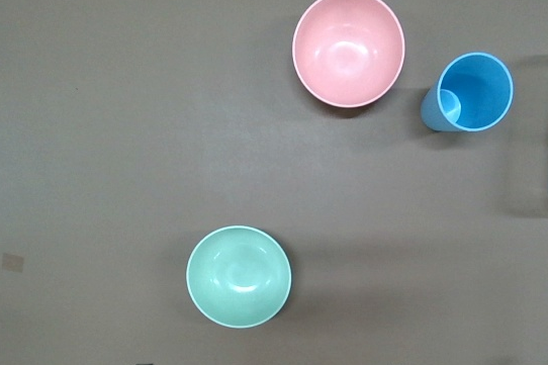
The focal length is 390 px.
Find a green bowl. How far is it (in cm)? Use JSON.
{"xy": [238, 267], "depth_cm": 54.7}
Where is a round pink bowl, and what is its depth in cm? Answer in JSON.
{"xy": [348, 39], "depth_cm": 49.8}
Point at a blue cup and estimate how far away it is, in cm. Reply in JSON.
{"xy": [471, 95], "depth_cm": 48.7}
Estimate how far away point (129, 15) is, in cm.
50.9
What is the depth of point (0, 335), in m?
0.562
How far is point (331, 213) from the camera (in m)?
0.542
